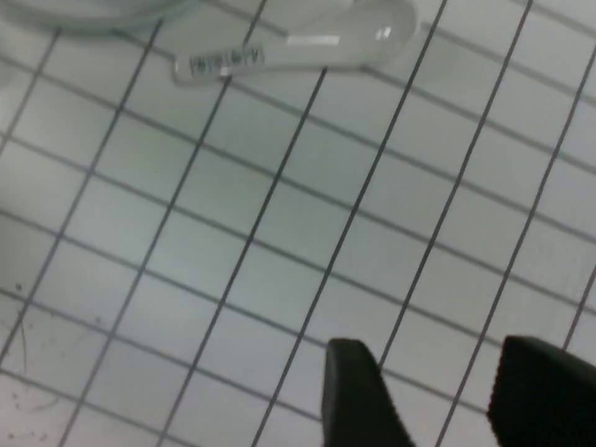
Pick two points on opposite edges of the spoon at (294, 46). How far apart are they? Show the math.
Real size ≈ 13.3 cm
Endpoints: (174, 70), (418, 22)
Size in pixels = √((418 − 174)² + (70 − 22)²) = 249 px
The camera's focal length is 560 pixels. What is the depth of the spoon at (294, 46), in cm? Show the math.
Depth = focal length × real size / size in pixels = 560 × 13.3 / 249 = 29.9 cm
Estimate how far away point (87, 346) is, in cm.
30.4
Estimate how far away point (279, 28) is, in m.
0.324
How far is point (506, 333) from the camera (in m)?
0.324
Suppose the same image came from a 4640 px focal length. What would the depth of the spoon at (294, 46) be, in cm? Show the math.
Depth = focal length × real size / size in pixels = 4640 × 13.3 / 249 = 247.8 cm
